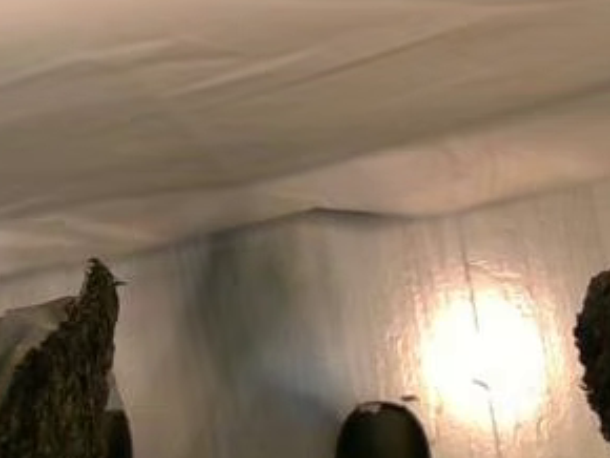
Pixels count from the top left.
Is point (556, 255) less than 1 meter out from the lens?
Yes
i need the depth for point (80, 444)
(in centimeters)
9.1 centimeters
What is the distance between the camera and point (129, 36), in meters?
0.194 meters
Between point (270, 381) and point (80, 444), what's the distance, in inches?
21.6 inches
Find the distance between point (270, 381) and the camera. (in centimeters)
63.3 centimeters
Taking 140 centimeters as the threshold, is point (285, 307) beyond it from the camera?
No
